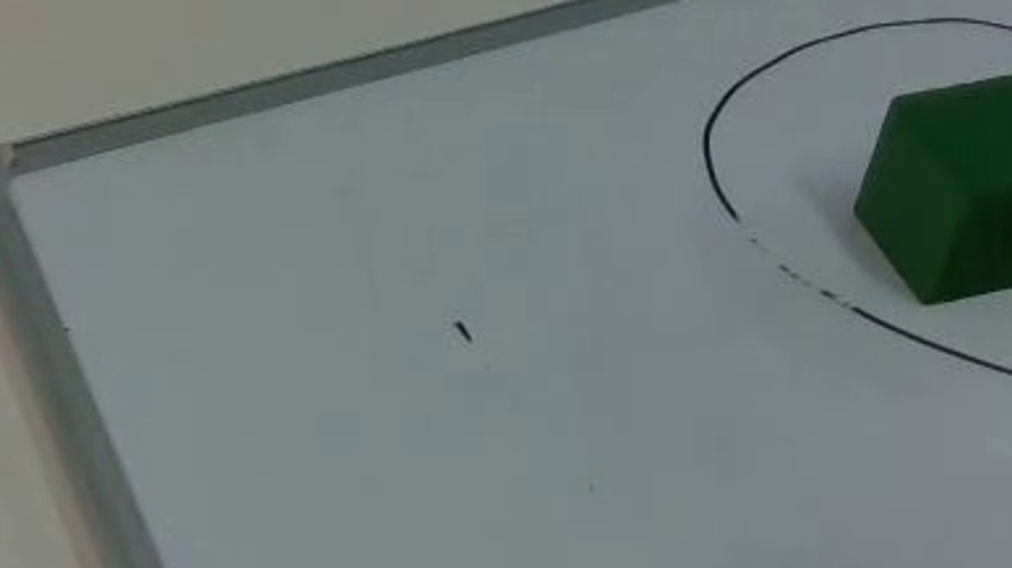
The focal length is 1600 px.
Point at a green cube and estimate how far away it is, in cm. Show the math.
Position in the image: (982, 181)
Edges: (960, 84), (999, 286)
Size in pixels = √((999 − 960)² + (286 − 84)²) = 206 px
Actual size ≈ 6.7 cm
Depth = focal length × actual size ÷ size in pixels = 1600 × 6.7 ÷ 206 = 52.0 cm
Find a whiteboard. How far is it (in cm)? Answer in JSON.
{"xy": [564, 519], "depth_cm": 47.5}
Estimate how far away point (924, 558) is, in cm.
46.5
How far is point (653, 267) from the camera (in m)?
0.546
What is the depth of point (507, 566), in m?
0.463
